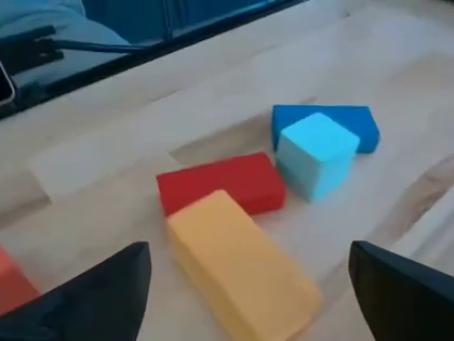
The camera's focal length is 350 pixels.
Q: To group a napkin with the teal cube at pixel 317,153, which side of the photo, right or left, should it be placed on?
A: Right.
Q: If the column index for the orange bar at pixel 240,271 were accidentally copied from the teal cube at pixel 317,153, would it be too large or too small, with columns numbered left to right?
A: Too large.
